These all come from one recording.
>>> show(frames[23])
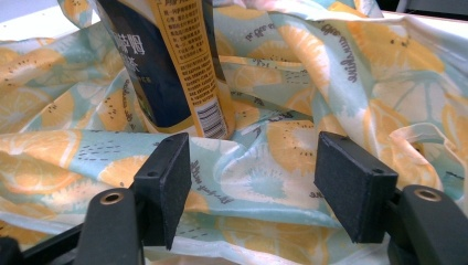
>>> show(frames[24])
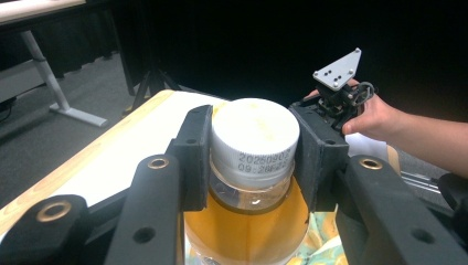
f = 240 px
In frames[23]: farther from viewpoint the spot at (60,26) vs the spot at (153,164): the spot at (60,26)
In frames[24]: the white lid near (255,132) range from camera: 8.6 centimeters
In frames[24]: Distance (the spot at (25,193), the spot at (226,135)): 48.7 centimeters
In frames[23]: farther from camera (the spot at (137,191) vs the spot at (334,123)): the spot at (334,123)
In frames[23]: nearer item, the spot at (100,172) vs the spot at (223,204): the spot at (100,172)
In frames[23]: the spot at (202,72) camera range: 12.8 centimeters
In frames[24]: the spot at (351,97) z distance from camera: 34.9 centimeters
